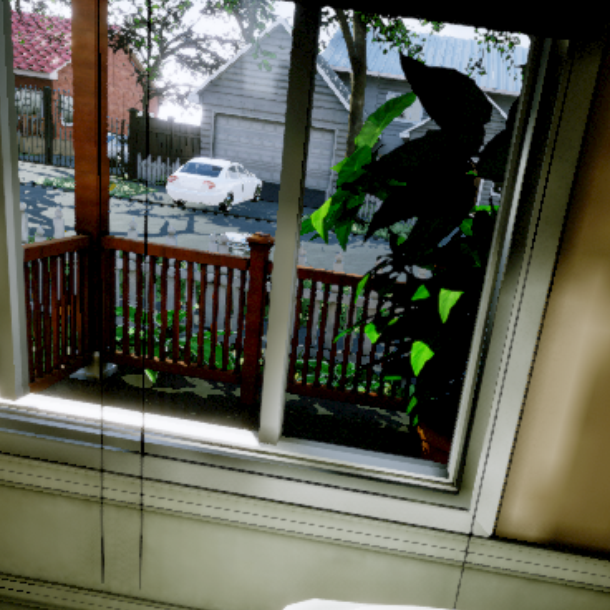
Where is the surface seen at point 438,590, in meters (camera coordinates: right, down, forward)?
(0.37, 0.79, 1.41)

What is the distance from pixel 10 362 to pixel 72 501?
42cm

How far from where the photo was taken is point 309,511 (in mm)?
1422

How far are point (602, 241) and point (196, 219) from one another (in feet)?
48.3

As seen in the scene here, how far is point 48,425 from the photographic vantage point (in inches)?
62.0

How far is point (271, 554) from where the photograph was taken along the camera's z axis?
150 cm

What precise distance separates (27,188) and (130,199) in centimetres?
275

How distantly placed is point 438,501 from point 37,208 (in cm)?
1449

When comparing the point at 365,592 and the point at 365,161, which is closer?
the point at 365,592

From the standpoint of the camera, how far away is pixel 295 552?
148cm

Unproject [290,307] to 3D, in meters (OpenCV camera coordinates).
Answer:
(-0.03, 0.01, 1.39)

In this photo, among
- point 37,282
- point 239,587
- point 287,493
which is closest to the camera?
point 287,493

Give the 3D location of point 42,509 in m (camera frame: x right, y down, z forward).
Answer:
(-0.72, 0.58, 1.63)

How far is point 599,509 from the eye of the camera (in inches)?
49.4

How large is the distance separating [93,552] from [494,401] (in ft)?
4.02

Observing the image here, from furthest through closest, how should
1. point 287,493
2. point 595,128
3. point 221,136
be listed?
point 221,136 > point 287,493 > point 595,128

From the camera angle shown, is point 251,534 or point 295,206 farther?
point 251,534

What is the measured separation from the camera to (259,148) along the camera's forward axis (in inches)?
887

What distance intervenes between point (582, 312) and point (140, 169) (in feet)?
73.7

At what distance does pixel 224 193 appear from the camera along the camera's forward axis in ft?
55.7

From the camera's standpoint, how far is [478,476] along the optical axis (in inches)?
51.1

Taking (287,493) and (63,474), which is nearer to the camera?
(287,493)

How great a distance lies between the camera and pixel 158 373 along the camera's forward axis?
387 centimetres
